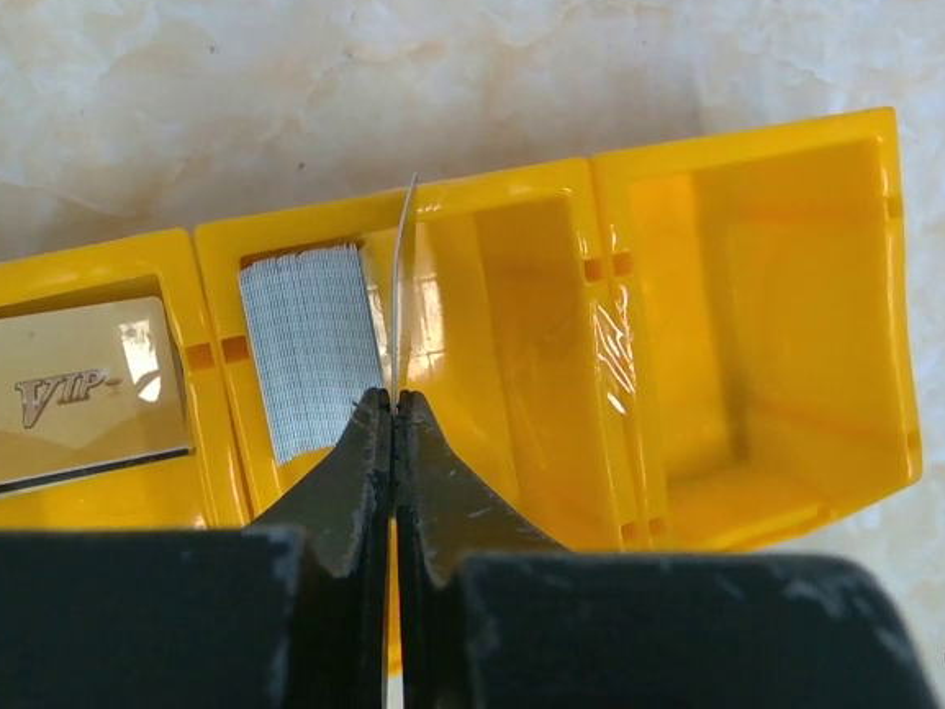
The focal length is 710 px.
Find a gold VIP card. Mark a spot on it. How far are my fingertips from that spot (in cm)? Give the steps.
Where the fingertips would meet: at (396, 408), depth ≈ 14.9 cm
Gold VIP card: at (40, 397), depth ≈ 23.5 cm
Ahead = object depth - fingertip depth = 23.5 - 14.9 = 8.6 cm
Right of the fingertips ≈ -11.9 cm
Down from the fingertips ≈ 0.8 cm
Total distance = √(ahead² + right² + down²) = √(8.6² + (-11.9)² + 0.8²) = 14.7 cm
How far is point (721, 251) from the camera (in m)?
0.318
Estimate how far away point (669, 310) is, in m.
0.316
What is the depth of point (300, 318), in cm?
18.9
